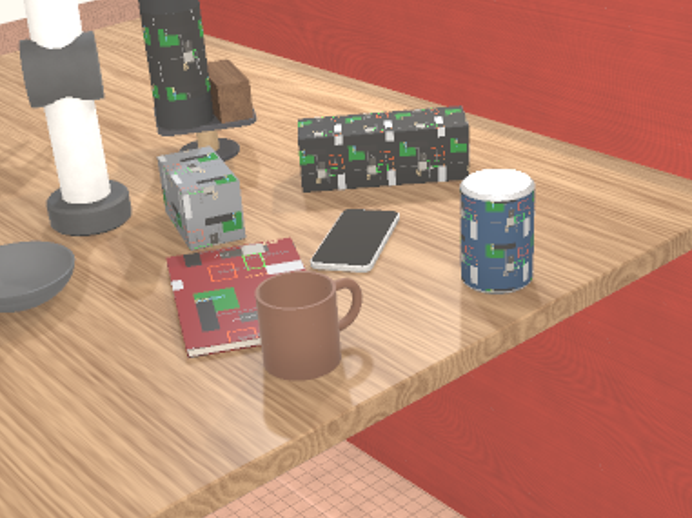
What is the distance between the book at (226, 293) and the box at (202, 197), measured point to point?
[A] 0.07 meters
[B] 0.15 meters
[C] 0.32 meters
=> [B]
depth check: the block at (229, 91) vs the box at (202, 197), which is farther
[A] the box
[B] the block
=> [B]
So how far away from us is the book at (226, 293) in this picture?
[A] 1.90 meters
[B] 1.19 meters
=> [B]
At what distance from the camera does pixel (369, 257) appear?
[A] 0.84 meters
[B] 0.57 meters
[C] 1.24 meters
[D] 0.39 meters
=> [C]
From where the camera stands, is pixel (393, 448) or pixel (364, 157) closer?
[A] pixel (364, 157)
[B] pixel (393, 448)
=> [A]
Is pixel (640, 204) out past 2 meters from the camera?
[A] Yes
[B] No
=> [B]
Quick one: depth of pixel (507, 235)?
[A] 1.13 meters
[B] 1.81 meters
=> [A]
